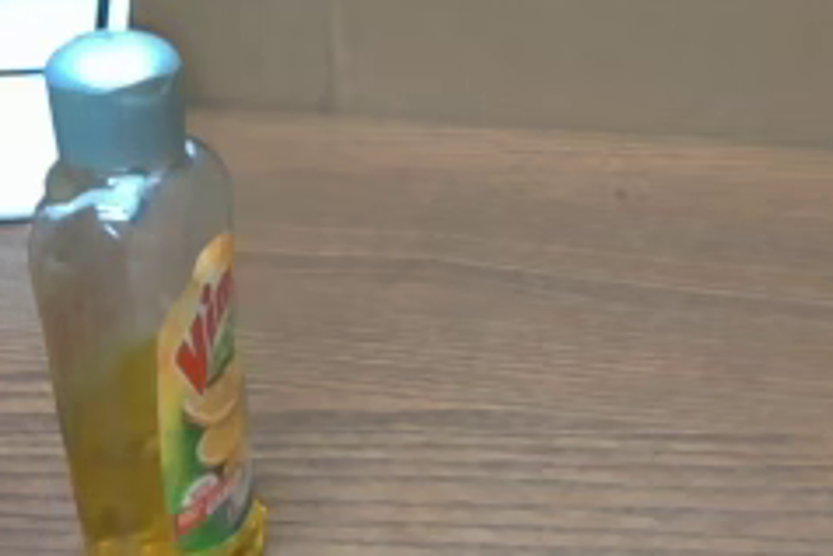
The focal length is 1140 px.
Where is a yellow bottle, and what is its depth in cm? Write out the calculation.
Position in the image: (134, 215)
Endpoints: (46, 344), (234, 322)
Span in the image = √((234 - 46)² + (344 - 322)²) = 189 px
Actual span ≈ 4.7 cm
Depth = focal length · actual span / span in the image = 1140 · 4.7 / 189 = 28.3 cm
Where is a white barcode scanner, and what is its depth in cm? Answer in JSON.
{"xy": [19, 8], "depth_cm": 54.6}
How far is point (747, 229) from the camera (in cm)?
54.1
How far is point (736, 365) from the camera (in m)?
0.442
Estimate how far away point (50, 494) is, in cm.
36.2
